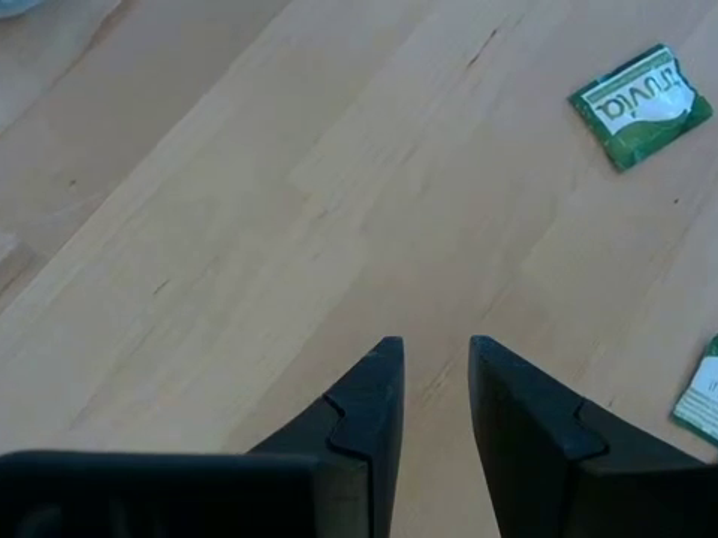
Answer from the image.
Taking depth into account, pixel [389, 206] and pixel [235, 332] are 0.075 m apart.
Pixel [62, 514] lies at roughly 0.037 m from the camera.
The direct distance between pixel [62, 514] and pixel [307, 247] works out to 0.152 m.
